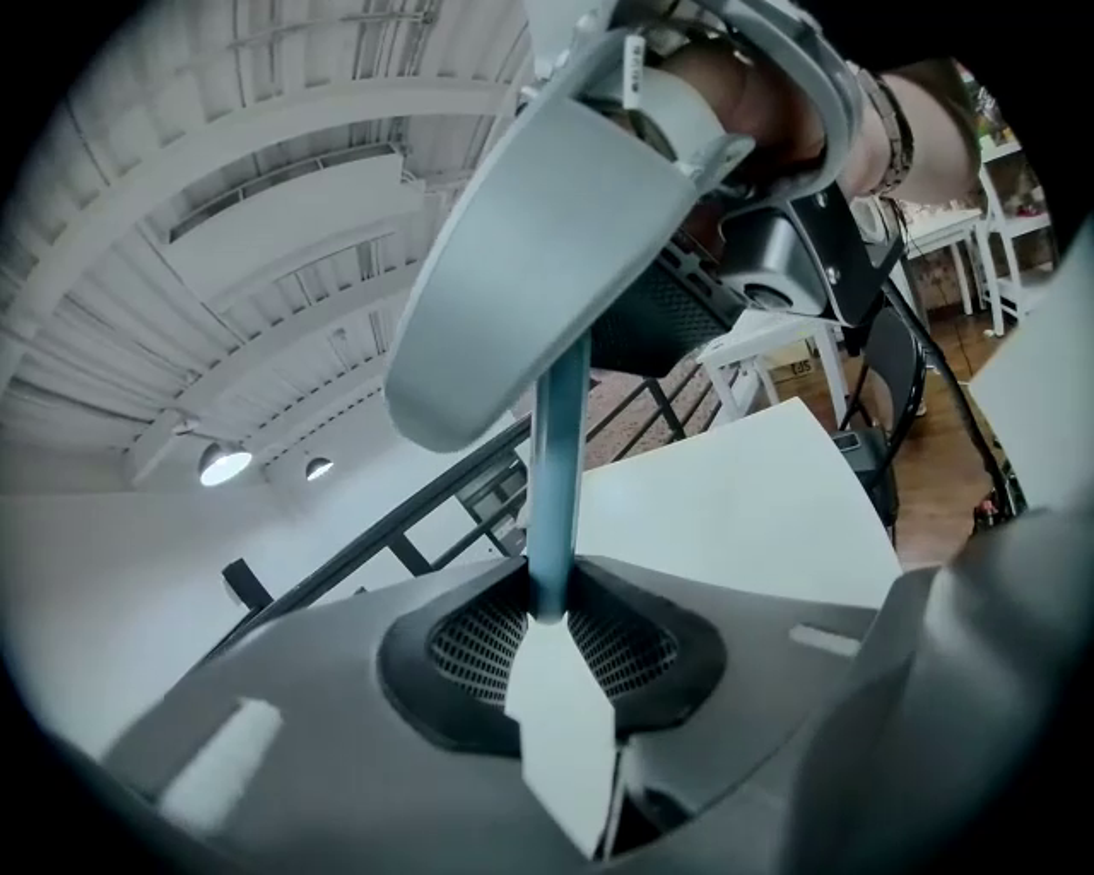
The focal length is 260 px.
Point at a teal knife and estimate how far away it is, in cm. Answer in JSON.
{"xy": [559, 463], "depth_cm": 7.2}
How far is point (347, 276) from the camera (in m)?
1.916
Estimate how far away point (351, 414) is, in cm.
471.2
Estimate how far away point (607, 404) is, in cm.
444.7
